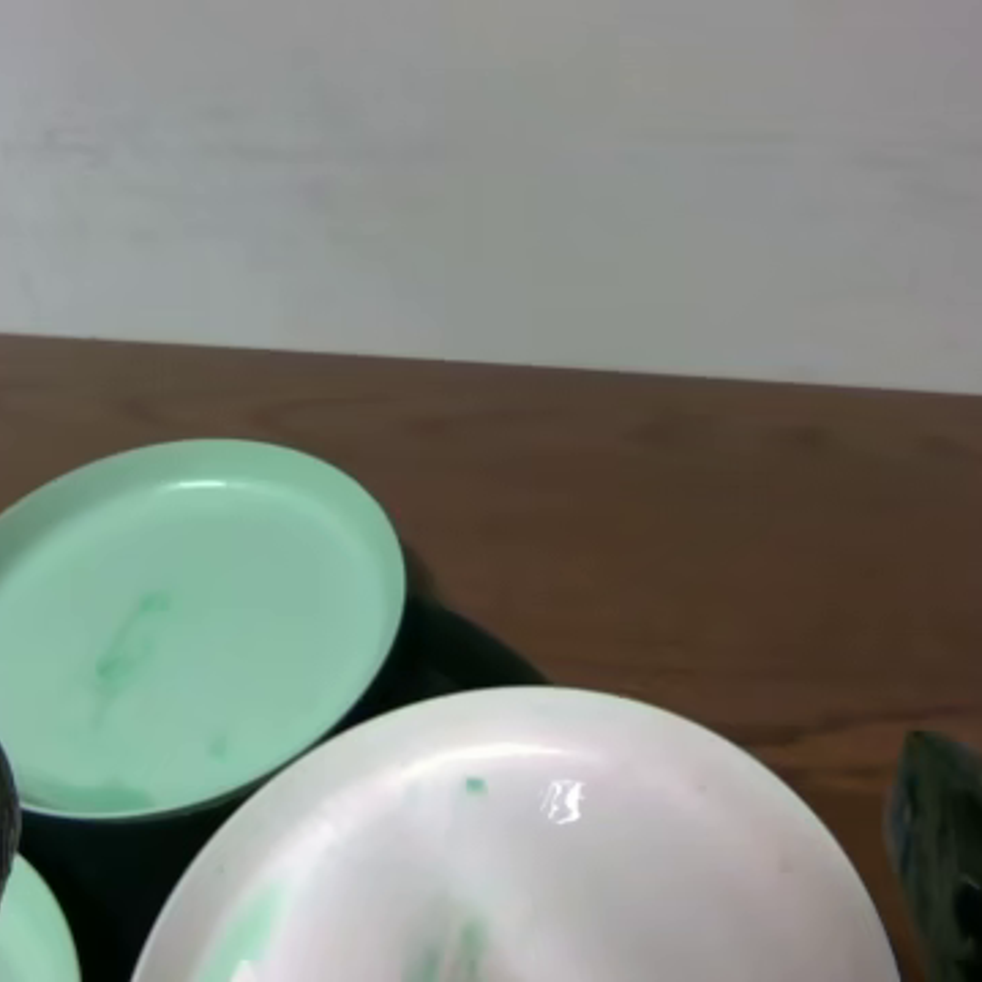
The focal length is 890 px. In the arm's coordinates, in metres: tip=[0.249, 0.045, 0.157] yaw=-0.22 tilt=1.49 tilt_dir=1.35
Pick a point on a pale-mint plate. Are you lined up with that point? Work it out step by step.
Pale-mint plate: at (162, 615)
Spot straight below the gripper: below the image
Offset right in the image ≈ -0.115 m
Offset up in the image ≈ 0.214 m
Image right, in the arm's axes = (cos(yaw), sin(yaw)) = (cos(-0.22), sin(-0.22)) = (0.976, -0.218)
Image up, in the arm's axes = (-sin(yaw), cos(yaw)) = (0.218, 0.976)
Move = offset right × image right + offset up × image up = -0.115 × (0.976, -0.218) + 0.214 × (0.218, 0.976) = (-0.066, 0.234) m
New position = tip + move = (0.249, 0.045) + (-0.066, 0.234) = (0.183, 0.279) m
Distance to move = √((-0.066)² + 0.234²) = 0.243 m
Lined up (within 0.02 m)? 0.243 ≥ 0.02, so no
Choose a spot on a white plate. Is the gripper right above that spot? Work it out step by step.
White plate: at (527, 833)
Spot straight below the gripper: below the image
Offset right in the image ≈ 0.021 m
Offset up in the image ≈ 0.118 m
Image right, in the arm's axes = (cos(yaw), sin(yaw)) = (cos(-0.22), sin(-0.22)) = (0.976, -0.218)
Image up, in the arm's axes = (-sin(yaw), cos(yaw)) = (0.218, 0.976)
Move = offset right × image right + offset up × image up = 0.021 × (0.976, -0.218) + 0.118 × (0.218, 0.976) = (0.046, 0.111) m
New position = tip + move = (0.249, 0.045) + (0.046, 0.111) = (0.295, 0.156) m
Distance to move = √(0.046² + 0.111²) = 0.120 m
Lined up (within 0.02 m)? 0.120 ≥ 0.02, so no
